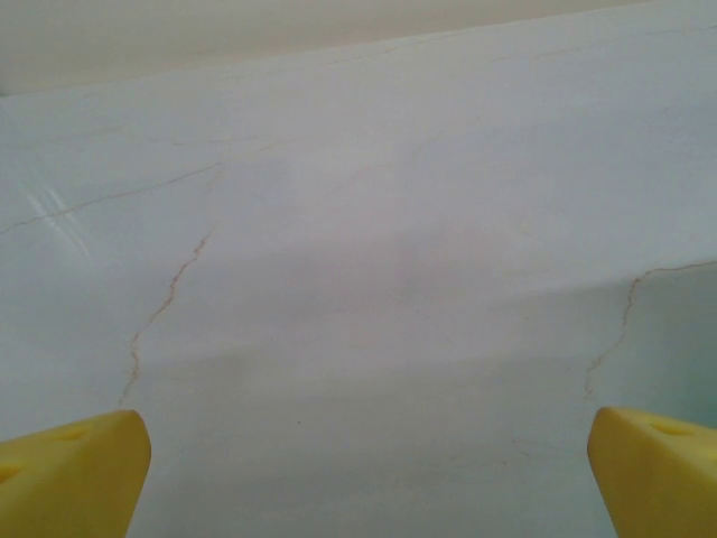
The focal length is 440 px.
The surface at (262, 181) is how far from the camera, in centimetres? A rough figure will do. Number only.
26
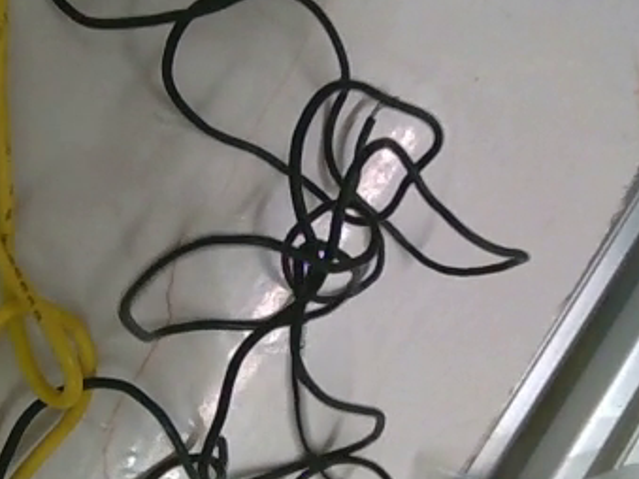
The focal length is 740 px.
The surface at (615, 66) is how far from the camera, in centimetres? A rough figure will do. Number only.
17
